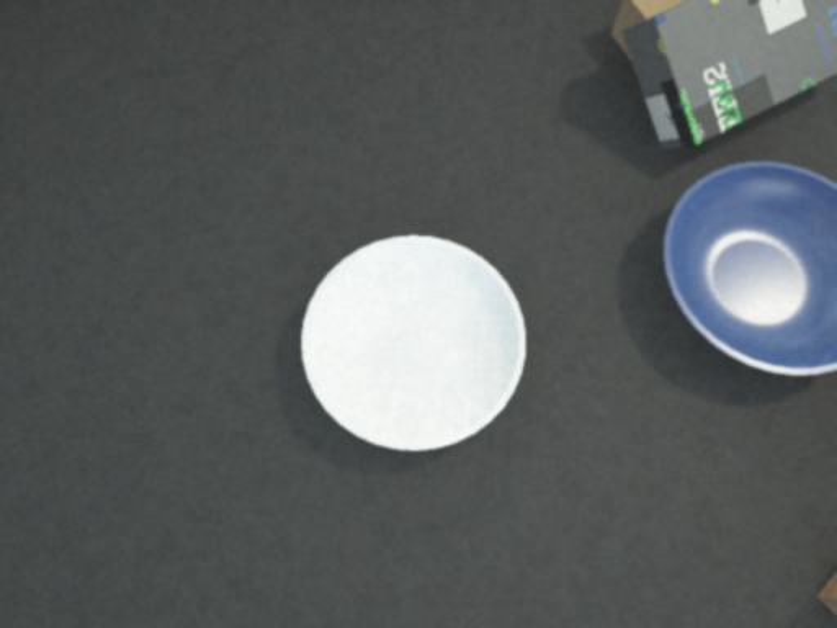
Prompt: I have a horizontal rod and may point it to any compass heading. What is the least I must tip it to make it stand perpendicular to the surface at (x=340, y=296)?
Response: around 43°

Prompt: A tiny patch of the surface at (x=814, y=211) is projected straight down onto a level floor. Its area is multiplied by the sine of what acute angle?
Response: around 43°

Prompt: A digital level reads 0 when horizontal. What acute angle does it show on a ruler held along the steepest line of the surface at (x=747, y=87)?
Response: around 31°

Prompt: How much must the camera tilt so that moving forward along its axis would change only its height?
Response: around 19°

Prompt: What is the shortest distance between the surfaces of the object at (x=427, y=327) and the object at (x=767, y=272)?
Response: around 0.08 m

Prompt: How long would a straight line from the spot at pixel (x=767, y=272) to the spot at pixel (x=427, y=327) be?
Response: around 0.20 m

